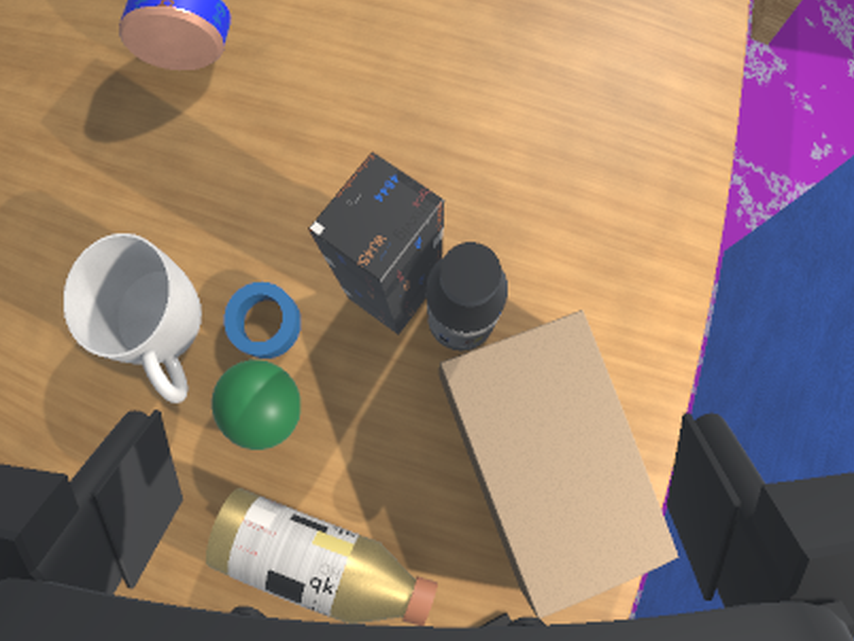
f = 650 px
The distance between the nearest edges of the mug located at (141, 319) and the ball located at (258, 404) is 19 millimetres.
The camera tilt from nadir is 11 deg.
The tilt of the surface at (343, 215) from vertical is 90 deg.
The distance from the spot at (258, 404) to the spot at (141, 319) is 130 millimetres.
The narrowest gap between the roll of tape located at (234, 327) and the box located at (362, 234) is 35 millimetres.
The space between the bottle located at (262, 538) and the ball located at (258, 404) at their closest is 26 millimetres.
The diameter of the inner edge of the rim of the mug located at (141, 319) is 74 millimetres.
